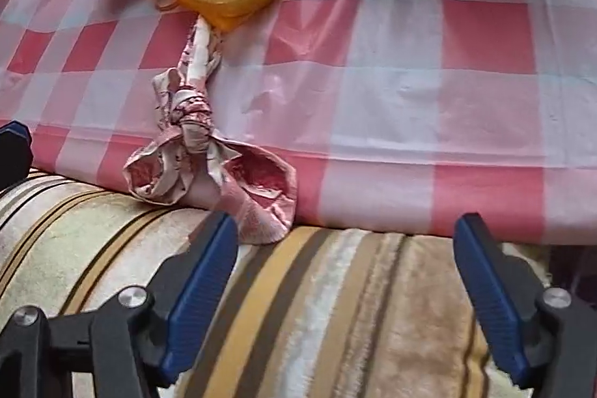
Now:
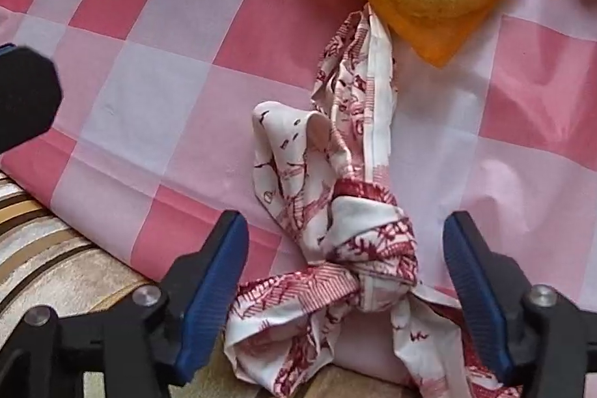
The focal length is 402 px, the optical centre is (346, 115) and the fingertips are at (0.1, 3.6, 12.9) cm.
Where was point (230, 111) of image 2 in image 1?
[145, 88]
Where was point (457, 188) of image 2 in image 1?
[251, 92]
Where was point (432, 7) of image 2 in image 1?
[235, 8]
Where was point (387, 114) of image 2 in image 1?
[202, 59]
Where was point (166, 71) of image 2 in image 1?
[115, 79]
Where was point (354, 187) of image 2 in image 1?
[181, 88]
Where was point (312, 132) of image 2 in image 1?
[170, 77]
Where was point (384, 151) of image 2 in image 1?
[197, 73]
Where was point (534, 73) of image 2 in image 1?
[297, 25]
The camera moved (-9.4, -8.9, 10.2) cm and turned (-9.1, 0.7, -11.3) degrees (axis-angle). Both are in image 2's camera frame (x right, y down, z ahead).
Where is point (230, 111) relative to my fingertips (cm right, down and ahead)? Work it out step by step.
Same point in image 1: (145, 88)
Lens distortion: too large to triangulate
Estimated depth ≈ 15.7 cm
Right of the camera ≈ -4.7 cm
Down from the camera ≈ -0.2 cm
Offset = (right, down, depth) − fingertips = (-4.7, -0.2, 15.7) − (0.1, 3.6, 12.9) = (-4.8, -3.8, 2.8) cm
Is that point where the fingertips would close? no
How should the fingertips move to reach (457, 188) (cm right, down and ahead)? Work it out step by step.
Same point in image 1: (251, 92)
Lens distortion: small
Corrected for the turn = (251, 92) rotated by (9.1, -0.7, 11.3) degrees = (256, 8)
Disparity in x = 256 − 457 = -201 px
Pixels from centre = 256 − 346 = -90 px
Depth = (focal length × move right − pixels from centre × move ahead) ÷ disparity = (402 × (-9.4) − (-90) × 10.2) ÷ (-201) = (-3778.8 − (-918)) ÷ (-201) = -2860.8 ÷ (-201) = 14.2 cm
Right of the camera ≈ 4.1 cm
Down from the camera ≈ 2.7 cm
Offset = (right, down, depth) − fingertips = (4.1, 2.7, 14.2) − (0.1, 3.6, 12.9) = (4.0, -0.9, 1.3) cm
Is that point where the fingertips would close? maybe
